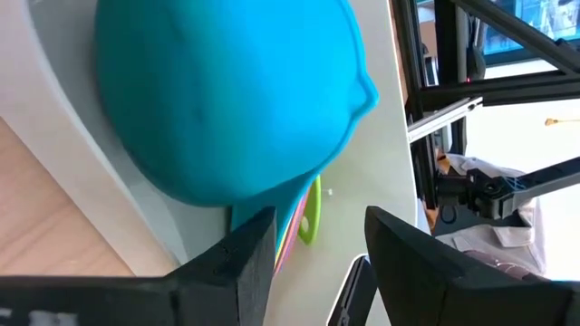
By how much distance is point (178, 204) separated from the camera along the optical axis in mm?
141

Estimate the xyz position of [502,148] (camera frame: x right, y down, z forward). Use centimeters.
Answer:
(186.0, -16.2, 257.6)

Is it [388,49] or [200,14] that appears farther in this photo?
[388,49]

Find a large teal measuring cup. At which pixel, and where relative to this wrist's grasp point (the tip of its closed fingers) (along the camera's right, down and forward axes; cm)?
(227, 100), offset (-2.7, -3.6, -3.4)

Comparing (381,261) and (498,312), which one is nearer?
(498,312)

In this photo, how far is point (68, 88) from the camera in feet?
0.332

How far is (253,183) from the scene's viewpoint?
0.092 metres

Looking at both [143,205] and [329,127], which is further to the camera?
[143,205]

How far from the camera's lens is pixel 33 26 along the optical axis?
0.306ft

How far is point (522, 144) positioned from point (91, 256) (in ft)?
10.312

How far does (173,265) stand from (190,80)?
0.099 metres

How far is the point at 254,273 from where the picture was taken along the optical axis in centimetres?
7.1

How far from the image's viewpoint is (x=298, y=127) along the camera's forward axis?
0.290 ft

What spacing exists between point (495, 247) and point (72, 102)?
1183 millimetres

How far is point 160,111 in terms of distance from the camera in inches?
3.21

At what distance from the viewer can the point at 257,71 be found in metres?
0.074

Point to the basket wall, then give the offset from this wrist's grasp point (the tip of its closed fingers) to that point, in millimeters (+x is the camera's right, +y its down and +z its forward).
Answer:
(73, 144), offset (-88, -27, -6)

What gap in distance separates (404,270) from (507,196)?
63.6 centimetres

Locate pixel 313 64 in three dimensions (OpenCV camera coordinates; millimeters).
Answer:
(6, -29, 83)
